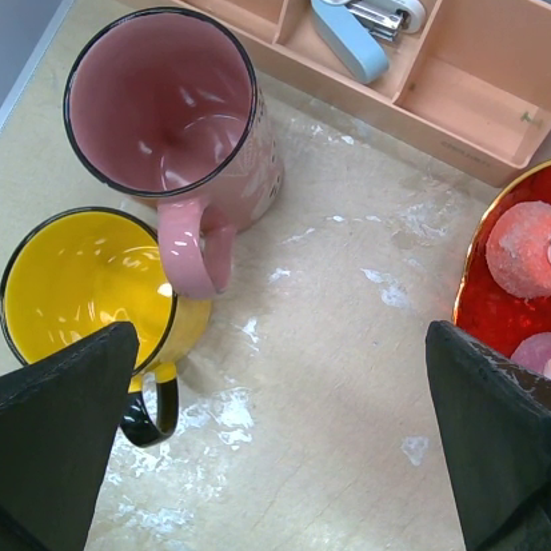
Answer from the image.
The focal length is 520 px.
Cropping slivers off the image's lower edge, which object is lost sooner, the yellow mug at (86, 271) or the pink mug at (166, 122)?
The yellow mug.
To slide the yellow mug at (86, 271) away from the centre of the photo, which side of it should you push on, right or left?
Right.
To push the pink sweet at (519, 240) off the farther of the photo's left and right edges, which side of it do I poke, right or left?
Right.
Of the pink sweet or the pink mug at (166, 122), which would a right-moving sweep hit last?
The pink sweet.
Were the pink mug at (166, 122) dragged directly toward the gripper, would it drift left or right in this view?
Right.
